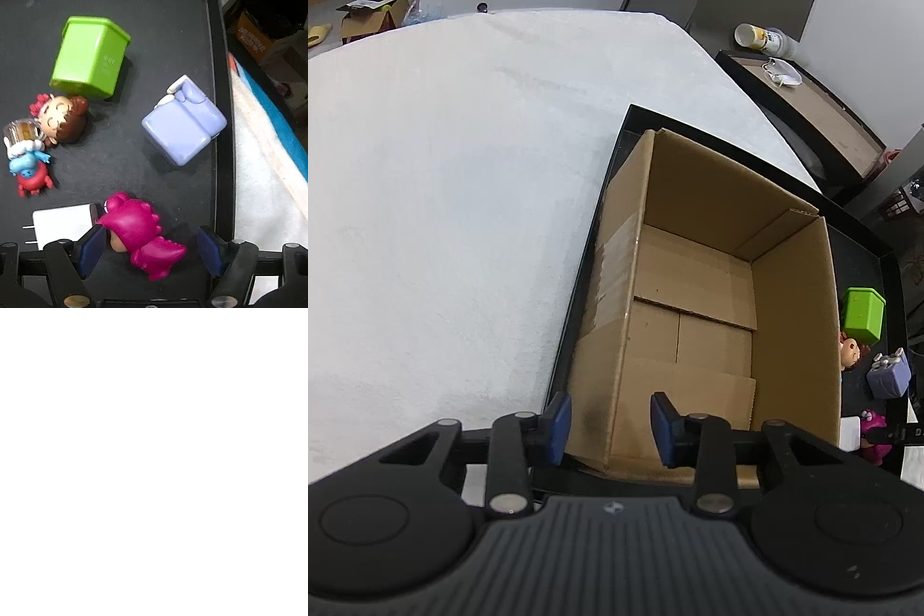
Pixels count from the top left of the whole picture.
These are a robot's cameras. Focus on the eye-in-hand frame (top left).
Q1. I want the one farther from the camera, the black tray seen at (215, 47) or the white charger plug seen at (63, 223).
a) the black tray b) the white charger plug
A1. a

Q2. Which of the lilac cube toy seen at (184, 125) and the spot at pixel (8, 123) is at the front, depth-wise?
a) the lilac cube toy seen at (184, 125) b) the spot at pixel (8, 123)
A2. a

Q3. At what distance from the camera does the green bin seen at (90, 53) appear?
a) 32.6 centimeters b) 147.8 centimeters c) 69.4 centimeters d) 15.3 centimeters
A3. d

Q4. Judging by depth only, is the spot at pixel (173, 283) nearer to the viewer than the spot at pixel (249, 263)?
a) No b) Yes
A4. a

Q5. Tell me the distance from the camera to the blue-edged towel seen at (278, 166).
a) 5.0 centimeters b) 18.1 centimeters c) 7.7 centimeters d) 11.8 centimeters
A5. b

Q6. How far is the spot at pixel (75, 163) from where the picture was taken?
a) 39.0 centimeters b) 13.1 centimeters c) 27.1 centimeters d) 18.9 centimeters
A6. d

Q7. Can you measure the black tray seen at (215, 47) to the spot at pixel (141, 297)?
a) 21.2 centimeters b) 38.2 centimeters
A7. a

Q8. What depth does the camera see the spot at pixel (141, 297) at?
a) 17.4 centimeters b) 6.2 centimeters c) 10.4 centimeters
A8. a

